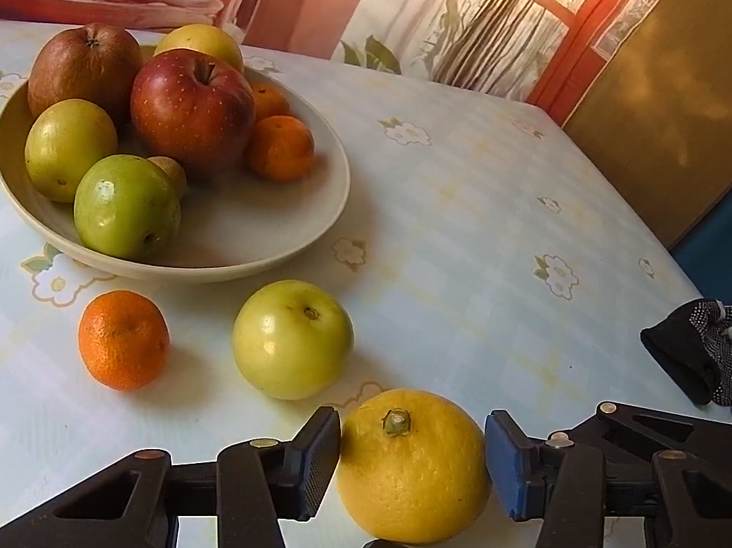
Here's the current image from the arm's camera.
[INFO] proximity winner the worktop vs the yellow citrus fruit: The yellow citrus fruit.
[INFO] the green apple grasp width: 4 cm.
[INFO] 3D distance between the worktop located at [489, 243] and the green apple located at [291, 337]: 20 cm.
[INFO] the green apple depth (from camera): 18 cm.
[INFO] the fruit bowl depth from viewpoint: 26 cm.
